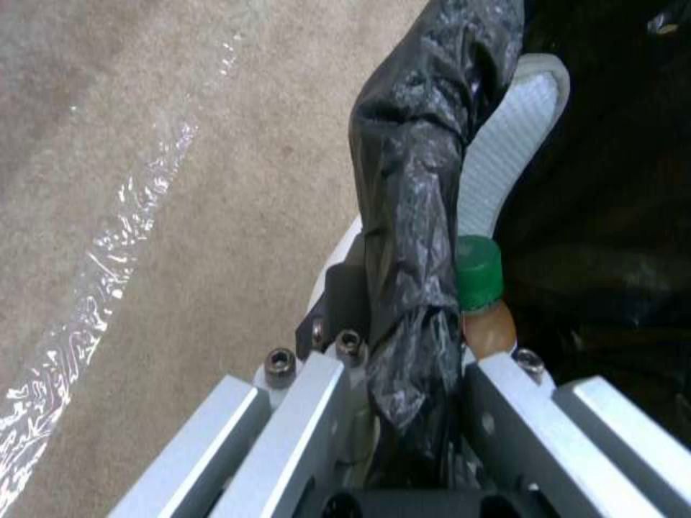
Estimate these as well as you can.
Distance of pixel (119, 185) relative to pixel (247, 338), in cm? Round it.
20
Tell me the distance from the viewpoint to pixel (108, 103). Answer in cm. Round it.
43
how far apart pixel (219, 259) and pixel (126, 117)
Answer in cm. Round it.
18
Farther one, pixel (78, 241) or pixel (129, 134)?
pixel (129, 134)
